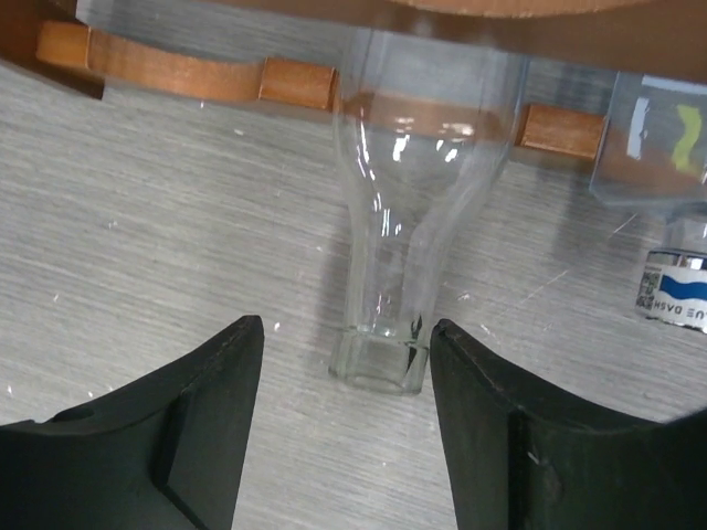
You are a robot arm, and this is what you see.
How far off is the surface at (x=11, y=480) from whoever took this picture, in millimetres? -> 46 millimetres
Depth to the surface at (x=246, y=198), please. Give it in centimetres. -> 22.1 centimetres
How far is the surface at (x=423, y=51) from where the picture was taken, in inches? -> 4.6 inches
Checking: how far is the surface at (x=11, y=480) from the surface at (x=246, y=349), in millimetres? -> 85 millimetres
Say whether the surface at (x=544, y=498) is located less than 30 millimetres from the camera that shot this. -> no
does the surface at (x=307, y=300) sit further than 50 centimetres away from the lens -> no
